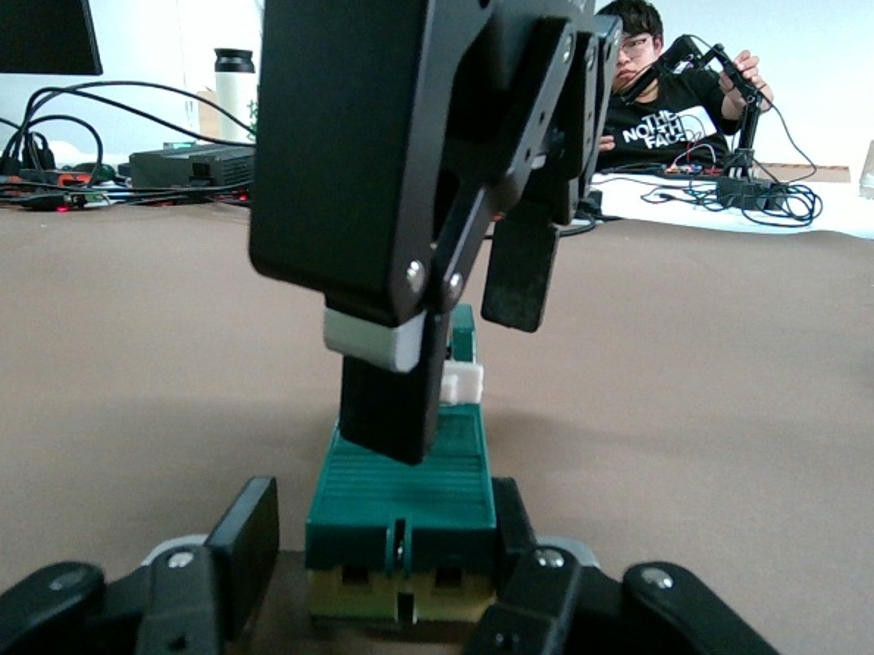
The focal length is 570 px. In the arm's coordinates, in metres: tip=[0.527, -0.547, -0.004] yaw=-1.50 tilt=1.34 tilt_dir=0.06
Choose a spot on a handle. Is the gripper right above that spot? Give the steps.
Handle: pixel (463, 382)
Spot straight below the gripper: (391, 531)
Gap right in the image: about 0.019 m
Gap up in the image: about 0.005 m
Image right, in the arm's axes = (cos(yaw), sin(yaw)) = (cos(-1.50), sin(-1.50)) = (0.071, -0.997)
Image up, in the arm's axes = (-sin(yaw), cos(yaw)) = (0.997, 0.071)
Move = gap right * image right + gap up * image up = 0.019 * (0.071, -0.997) + 0.005 * (0.997, 0.071) = (0.006, -0.019) m
New position = tip + move = (0.527, -0.547) + (0.006, -0.019) = (0.533, -0.566) m
Distance to move = sqrt(0.006^2 + (-0.019)^2) = 0.01992 m
Lined up (within 0.02 m)? 0.01992 < 0.02, so yes
